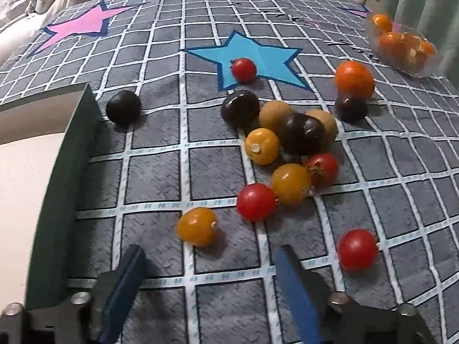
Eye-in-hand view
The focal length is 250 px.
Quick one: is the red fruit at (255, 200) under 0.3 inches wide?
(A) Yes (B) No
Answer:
B
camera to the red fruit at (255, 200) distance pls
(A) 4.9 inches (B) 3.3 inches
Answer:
A
